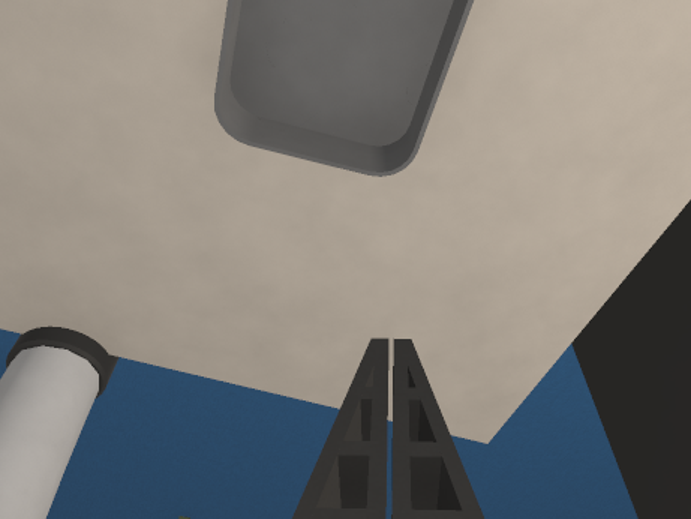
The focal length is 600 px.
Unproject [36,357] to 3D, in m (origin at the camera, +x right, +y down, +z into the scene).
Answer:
(-0.271, 0.086, 0.550)

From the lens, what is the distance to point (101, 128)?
0.450m

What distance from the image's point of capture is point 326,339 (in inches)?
22.78

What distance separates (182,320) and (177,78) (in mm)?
233

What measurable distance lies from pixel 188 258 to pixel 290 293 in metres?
0.092

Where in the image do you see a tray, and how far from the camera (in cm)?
(348, 18), 39.3 cm

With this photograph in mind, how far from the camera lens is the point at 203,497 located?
216.0cm

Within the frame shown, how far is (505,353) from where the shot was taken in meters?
0.586

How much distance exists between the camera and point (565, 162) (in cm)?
45.5

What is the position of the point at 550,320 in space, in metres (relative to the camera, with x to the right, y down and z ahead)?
(0.194, 0.057, 0.557)

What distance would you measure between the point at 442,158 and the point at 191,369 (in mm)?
330

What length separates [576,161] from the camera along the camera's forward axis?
0.454 meters

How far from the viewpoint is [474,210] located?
485 mm

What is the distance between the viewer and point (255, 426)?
1912 mm
